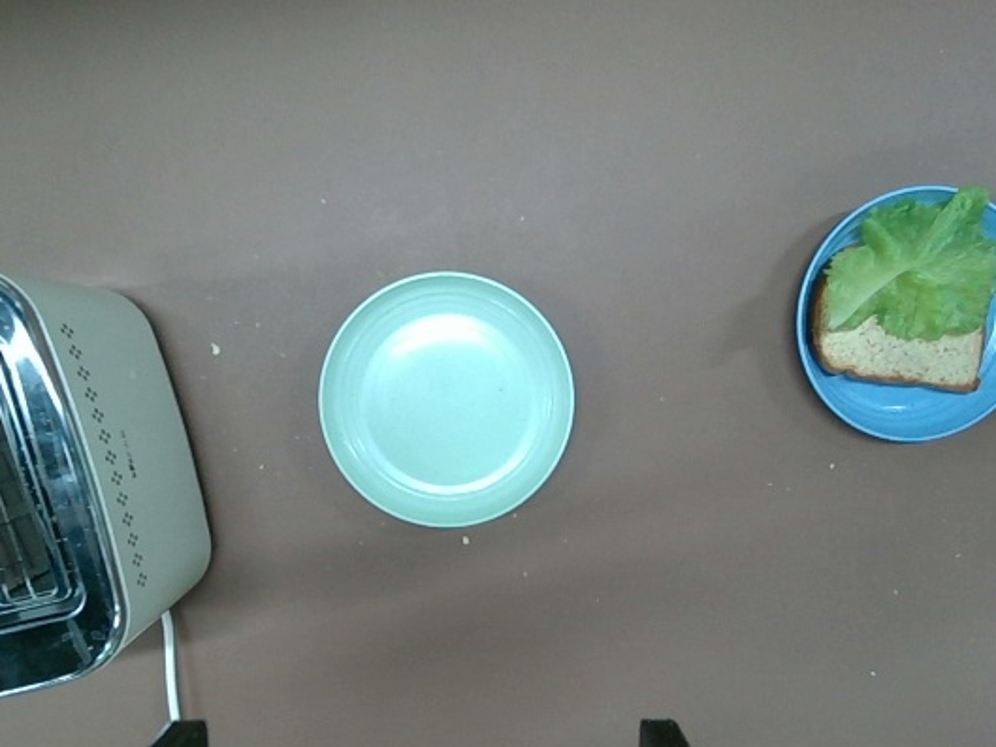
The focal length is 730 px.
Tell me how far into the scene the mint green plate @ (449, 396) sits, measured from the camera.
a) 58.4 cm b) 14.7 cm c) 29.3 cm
a

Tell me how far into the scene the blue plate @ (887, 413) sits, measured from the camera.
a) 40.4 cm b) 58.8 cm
b

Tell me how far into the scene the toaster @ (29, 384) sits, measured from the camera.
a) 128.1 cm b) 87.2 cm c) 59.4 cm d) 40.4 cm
d

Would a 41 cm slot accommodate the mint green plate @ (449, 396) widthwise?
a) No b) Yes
b

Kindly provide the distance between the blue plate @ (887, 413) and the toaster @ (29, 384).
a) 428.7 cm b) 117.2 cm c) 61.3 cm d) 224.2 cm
c

